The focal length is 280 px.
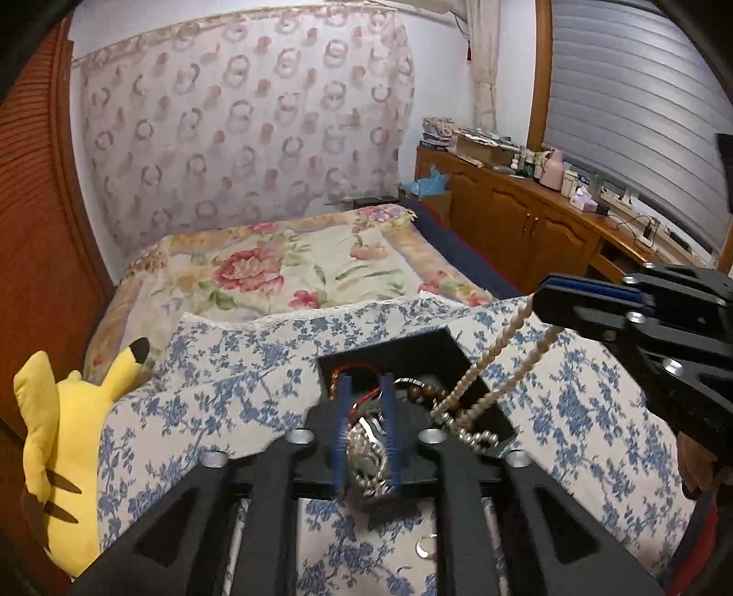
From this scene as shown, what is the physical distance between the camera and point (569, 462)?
200 mm

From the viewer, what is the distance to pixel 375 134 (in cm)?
170.7

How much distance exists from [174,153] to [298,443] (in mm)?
1954

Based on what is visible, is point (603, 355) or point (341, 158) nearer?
point (603, 355)

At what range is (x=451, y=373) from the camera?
260 mm

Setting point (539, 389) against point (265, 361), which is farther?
point (265, 361)

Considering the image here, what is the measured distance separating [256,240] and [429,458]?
1167 millimetres

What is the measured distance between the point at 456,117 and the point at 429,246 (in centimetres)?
160.0

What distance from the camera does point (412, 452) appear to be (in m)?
0.074

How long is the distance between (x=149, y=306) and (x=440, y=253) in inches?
41.93

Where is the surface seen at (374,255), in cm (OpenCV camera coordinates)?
(2.8, -20.7, 101.6)

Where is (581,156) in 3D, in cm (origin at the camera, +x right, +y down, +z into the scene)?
(131.1, -94.9, 113.9)

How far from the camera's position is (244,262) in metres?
0.965

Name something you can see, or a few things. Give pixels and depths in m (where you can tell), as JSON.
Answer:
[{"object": "black jewelry box", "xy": [415, 350], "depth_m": 0.266}, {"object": "silver watch", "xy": [364, 452]}, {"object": "small ring", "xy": [424, 546]}, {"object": "wooden sideboard", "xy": [527, 220], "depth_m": 1.259}, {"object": "cloth", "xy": [220, 367], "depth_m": 0.508}, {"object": "yellow plush toy", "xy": [60, 436]}]

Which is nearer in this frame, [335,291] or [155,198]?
[335,291]

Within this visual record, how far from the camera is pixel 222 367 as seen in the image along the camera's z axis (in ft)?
1.674

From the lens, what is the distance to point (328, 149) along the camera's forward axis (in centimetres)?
167.9

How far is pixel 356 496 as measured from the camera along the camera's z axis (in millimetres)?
193
